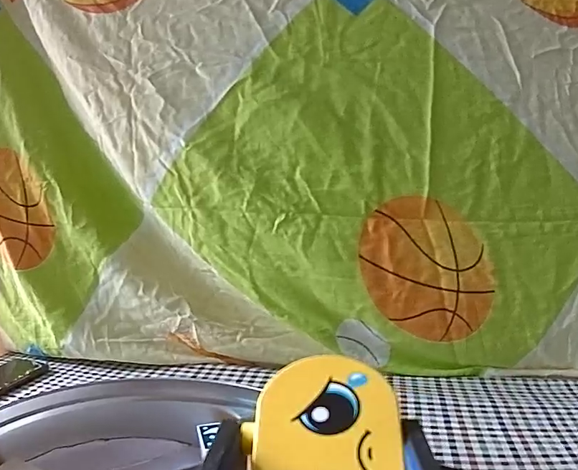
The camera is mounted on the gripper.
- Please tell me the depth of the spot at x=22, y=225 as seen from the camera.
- 49.6 centimetres.
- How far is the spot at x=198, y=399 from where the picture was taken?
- 30.2 centimetres.
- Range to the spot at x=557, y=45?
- 41.8 centimetres.
